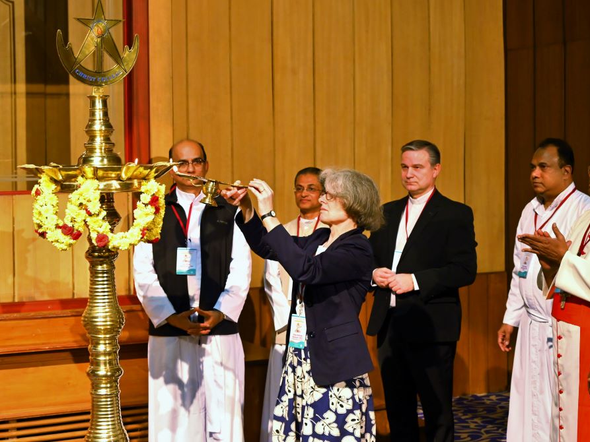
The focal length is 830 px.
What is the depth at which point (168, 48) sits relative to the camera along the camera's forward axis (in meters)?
4.95

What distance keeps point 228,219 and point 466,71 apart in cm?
259

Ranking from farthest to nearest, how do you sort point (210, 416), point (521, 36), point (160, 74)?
1. point (521, 36)
2. point (160, 74)
3. point (210, 416)

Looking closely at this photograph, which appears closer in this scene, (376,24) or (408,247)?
(408,247)

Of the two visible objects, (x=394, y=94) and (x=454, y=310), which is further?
(x=394, y=94)

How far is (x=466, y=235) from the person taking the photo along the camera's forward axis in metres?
4.30

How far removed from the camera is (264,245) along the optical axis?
348cm

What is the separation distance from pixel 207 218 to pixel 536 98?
3949mm

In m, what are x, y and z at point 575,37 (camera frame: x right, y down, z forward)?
(2.30, -1.51, 6.81)

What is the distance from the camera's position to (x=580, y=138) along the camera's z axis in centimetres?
675

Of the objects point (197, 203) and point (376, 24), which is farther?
point (376, 24)

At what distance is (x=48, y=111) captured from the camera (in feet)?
15.8

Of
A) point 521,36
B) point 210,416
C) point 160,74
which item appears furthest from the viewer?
point 521,36

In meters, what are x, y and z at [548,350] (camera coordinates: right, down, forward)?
(1.33, 0.68, 4.35)

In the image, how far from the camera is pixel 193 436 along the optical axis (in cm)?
408

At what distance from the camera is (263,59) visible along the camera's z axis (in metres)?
5.27

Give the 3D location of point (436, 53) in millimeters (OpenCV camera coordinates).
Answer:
(1005, -1191, 5894)

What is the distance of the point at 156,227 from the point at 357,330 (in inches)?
35.0

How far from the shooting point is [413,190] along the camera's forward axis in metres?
4.40

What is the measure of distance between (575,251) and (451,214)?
77cm

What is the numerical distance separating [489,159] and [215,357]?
2907 mm

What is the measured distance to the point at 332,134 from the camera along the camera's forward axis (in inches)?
217

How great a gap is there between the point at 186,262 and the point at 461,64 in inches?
113
